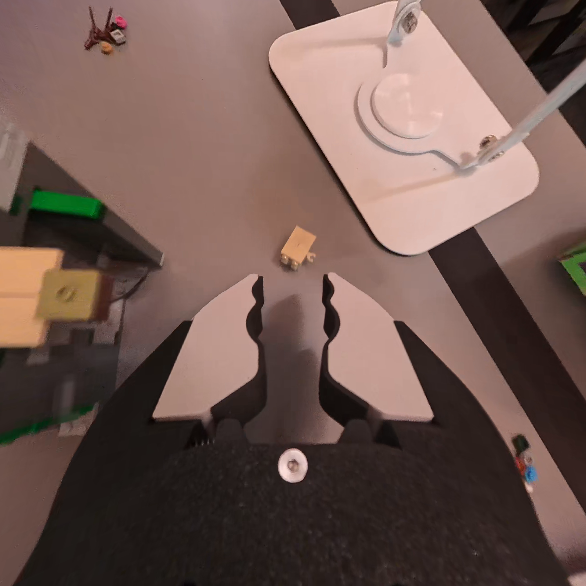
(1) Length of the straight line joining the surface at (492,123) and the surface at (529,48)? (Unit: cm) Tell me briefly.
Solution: Somewhere around 182.1 cm.
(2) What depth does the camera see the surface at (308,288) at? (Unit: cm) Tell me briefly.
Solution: About 17.9 cm from the camera.
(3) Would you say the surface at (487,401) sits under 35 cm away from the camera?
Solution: yes
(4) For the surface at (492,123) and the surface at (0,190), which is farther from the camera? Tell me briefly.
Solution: It's the surface at (492,123).
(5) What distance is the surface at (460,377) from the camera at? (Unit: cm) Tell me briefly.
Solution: The surface at (460,377) sits about 17.6 cm away.
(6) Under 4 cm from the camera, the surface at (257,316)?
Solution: no
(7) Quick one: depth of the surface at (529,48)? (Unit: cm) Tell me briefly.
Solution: Roughly 125.0 cm.
